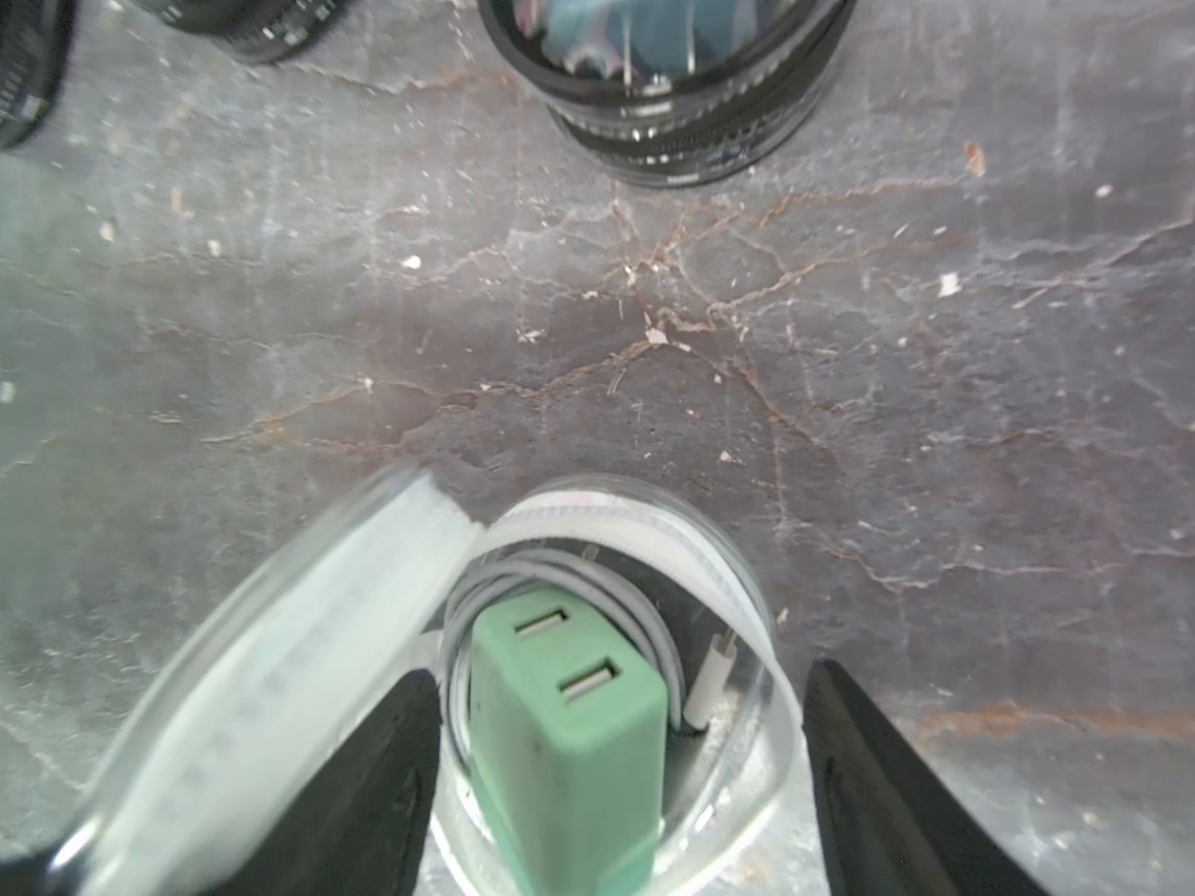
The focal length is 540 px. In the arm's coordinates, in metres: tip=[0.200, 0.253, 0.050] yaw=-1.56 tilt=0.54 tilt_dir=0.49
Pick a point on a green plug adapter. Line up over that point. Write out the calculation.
Green plug adapter: at (566, 723)
Where the gripper would land: (618, 713)
Error right in the image ≈ -0.007 m
Error up in the image ≈ 0.001 m
Image right, in the arm's axes = (cos(yaw), sin(yaw)) = (cos(-1.56), sin(-1.56)) = (0.011, -1.000)
Image up, in the arm's axes = (-sin(yaw), cos(yaw)) = (1.000, 0.011)
Move = error right * image right + error up * image up = -0.007 * (0.011, -1.000) + 0.001 * (1.000, 0.011) = (0.001, 0.007) m
New position = tip + move = (0.200, 0.253) + (0.001, 0.007) = (0.201, 0.260) m
Distance to move = sqrt(0.001^2 + 0.007^2) = 0.007 m
Lined up before the move (within 0.02 m)? 0.007 < 0.02, so yes
